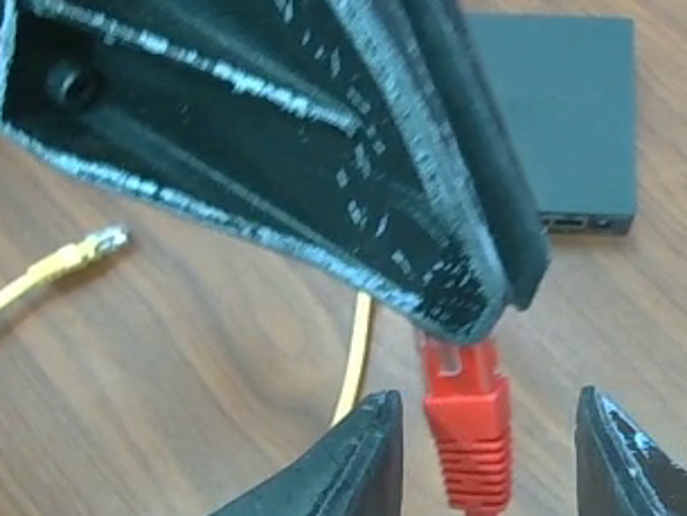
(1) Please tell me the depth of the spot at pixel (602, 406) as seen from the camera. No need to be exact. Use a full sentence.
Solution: Along the camera's viewing axis, the spot at pixel (602, 406) is 13 cm out.
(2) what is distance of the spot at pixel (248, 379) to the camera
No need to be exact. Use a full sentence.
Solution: The distance between the lens and the spot at pixel (248, 379) is 40 cm.
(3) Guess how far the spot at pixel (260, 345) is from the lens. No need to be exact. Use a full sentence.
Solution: The spot at pixel (260, 345) appears at a camera distance of 40 cm.
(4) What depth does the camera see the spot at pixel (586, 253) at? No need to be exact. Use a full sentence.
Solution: Seen from the camera, the spot at pixel (586, 253) lies at a depth of 39 cm.
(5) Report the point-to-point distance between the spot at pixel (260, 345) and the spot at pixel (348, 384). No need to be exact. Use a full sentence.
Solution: The distance of the spot at pixel (260, 345) from the spot at pixel (348, 384) is about 5 cm.
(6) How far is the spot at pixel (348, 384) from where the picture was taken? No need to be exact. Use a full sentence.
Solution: The spot at pixel (348, 384) appears at a camera distance of 38 cm.
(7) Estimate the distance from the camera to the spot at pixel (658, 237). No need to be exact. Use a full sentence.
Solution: From the viewpoint of this photo, the spot at pixel (658, 237) is 39 cm away.
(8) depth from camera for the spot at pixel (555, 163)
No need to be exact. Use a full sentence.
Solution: The spot at pixel (555, 163) appears at a camera distance of 38 cm.
